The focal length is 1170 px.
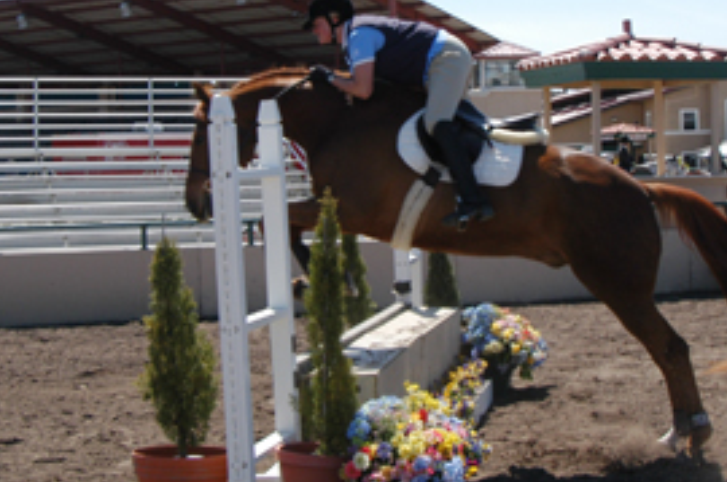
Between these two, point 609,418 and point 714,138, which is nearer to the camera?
point 609,418

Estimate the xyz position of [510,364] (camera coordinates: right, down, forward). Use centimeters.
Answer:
(92, 76, 735)

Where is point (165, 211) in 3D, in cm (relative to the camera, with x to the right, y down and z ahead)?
(-260, -41, 1576)

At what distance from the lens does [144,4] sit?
30.6 m

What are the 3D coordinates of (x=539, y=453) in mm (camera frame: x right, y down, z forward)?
(880, 1050, 5914)

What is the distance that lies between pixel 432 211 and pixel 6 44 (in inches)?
1288

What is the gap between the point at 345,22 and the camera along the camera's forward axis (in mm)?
5491

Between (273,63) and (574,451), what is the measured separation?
97.2 feet

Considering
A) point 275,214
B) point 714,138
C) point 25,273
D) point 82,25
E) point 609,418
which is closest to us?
point 275,214

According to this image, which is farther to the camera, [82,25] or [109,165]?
[82,25]

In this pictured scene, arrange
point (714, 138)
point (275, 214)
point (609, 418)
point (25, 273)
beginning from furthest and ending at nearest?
point (714, 138)
point (25, 273)
point (609, 418)
point (275, 214)

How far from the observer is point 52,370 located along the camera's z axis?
356 inches

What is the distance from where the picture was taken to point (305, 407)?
474 cm

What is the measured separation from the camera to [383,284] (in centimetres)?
1237

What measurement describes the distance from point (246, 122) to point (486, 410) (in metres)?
2.40

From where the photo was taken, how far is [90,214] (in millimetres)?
16415

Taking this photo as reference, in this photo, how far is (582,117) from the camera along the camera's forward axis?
1570 inches

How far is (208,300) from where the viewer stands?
12.5m

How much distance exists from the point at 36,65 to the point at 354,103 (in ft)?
115

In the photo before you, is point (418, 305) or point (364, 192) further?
point (418, 305)

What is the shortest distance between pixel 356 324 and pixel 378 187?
1126 millimetres

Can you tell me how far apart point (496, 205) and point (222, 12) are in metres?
26.6

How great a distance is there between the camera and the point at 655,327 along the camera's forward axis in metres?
5.69
